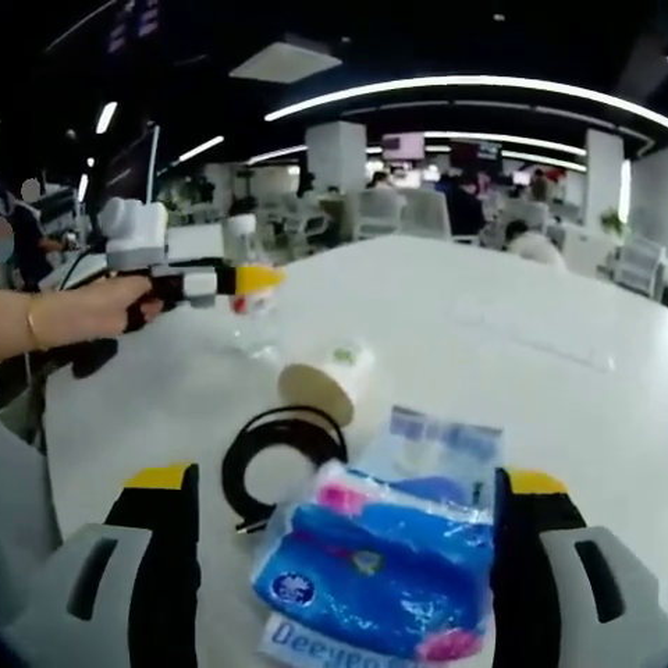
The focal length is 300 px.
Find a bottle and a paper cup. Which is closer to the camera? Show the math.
Bottle: at (255, 309), depth ~ 33.3 cm
Paper cup: at (329, 379), depth ~ 23.3 cm
Compare the depths: 23.3 < 33.3
Closer to the camera: paper cup
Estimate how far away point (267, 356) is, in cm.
37.3
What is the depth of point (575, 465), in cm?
19.0
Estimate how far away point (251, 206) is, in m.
5.205
